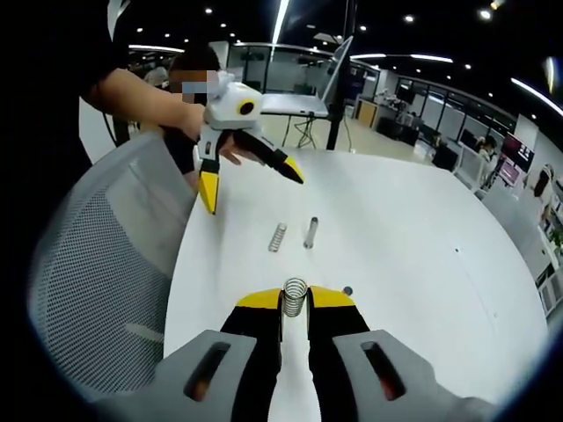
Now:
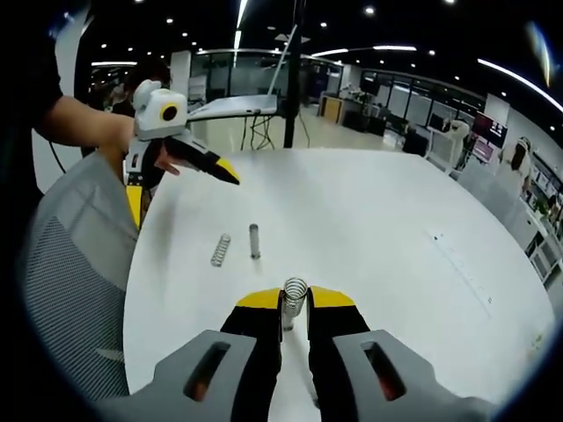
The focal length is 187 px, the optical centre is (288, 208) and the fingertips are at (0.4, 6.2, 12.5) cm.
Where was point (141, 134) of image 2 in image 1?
[214, 123]
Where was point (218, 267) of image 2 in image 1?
[274, 253]
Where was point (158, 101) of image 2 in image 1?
[236, 95]
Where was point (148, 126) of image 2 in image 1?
[222, 116]
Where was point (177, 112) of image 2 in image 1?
[253, 107]
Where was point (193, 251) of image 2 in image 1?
[251, 237]
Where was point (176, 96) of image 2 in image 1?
[254, 92]
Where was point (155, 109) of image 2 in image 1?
[232, 102]
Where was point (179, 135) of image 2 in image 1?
[250, 129]
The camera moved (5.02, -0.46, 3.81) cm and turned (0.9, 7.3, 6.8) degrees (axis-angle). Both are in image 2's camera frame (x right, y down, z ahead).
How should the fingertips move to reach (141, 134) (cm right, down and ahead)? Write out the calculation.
In image 1: (214, 123)
Lens distortion: too large to triangulate
Estimated depth ≈ 17.2 cm
Right of the camera ≈ -19.1 cm
Down from the camera ≈ -9.6 cm
From the fingertips = (right, down, depth) − fingertips = (-19.1, -9.6, 17.2) − (0.4, 6.2, 12.5) = (-19.5, -15.8, 4.7) cm
Would the fingertips close on that exact spot? no
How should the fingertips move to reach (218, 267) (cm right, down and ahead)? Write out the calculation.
In image 1: (274, 253)
Lens distortion: too large to triangulate
Estimated depth ≈ 23.9 cm
Right of the camera ≈ -9.8 cm
Down from the camera ≈ 8.3 cm
From the fingertips = (right, down, depth) − fingertips = (-9.8, 8.3, 23.9) − (0.4, 6.2, 12.5) = (-10.2, 2.1, 11.4) cm
Would the fingertips close on that exact spot? no
